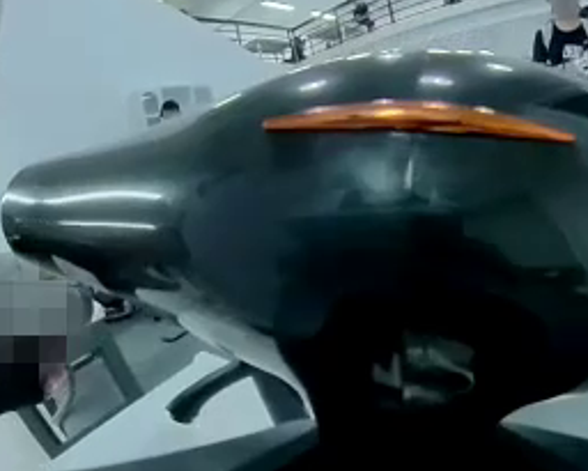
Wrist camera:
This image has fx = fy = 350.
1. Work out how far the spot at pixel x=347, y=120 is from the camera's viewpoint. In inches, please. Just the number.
2.6
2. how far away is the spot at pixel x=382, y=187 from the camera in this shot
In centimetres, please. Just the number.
6.2
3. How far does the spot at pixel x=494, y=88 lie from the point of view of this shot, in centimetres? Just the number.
6.3
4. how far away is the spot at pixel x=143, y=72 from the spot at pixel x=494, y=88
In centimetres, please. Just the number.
435.8
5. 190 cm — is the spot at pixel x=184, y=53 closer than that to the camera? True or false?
False.
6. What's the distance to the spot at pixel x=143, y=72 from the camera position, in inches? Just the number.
145.1
